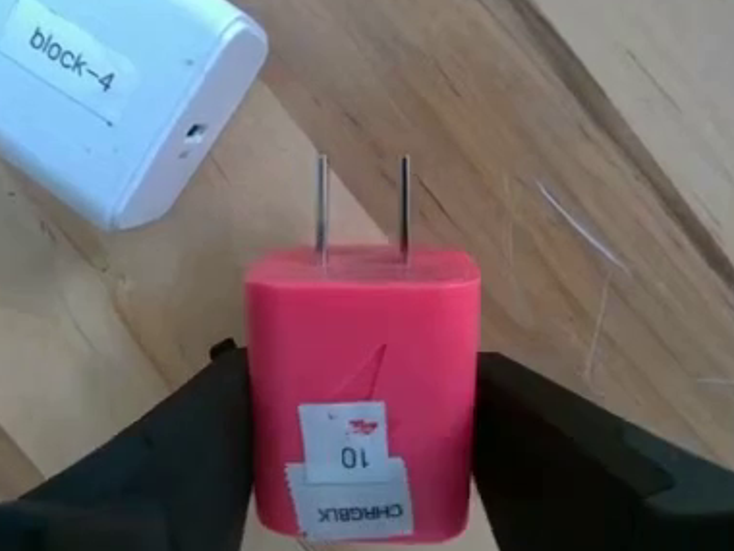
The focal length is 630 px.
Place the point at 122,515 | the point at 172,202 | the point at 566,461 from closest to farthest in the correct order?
the point at 122,515
the point at 566,461
the point at 172,202

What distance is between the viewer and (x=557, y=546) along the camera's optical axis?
0.249 ft

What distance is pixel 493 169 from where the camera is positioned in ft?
0.37

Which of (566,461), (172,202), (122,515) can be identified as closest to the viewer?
(122,515)

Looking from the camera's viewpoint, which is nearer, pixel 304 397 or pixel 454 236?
pixel 304 397

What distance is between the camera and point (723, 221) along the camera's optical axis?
0.11 m

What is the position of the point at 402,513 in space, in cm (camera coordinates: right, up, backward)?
(0.5, -3.4, -9.0)

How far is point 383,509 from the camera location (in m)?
0.09

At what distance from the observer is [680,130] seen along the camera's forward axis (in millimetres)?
109

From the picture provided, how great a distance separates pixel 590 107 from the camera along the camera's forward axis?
0.357 ft

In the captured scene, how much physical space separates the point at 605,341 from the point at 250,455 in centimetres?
6.6

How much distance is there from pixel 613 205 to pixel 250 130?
65 mm

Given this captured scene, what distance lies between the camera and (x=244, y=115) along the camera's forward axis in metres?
0.11

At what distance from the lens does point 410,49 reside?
10.8 centimetres

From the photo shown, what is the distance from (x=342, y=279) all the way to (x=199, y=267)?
4.1 centimetres

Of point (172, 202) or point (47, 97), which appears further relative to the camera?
point (172, 202)

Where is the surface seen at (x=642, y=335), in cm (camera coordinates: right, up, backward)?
(4.8, -1.1, -11.6)

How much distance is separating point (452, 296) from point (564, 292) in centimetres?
3.9

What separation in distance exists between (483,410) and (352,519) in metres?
0.02

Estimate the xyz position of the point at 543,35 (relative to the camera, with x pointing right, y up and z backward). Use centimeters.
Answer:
(2.9, 4.0, -10.7)

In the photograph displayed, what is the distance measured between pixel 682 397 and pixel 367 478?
0.209 ft

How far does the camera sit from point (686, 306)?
0.377 feet

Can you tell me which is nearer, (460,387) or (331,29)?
(460,387)
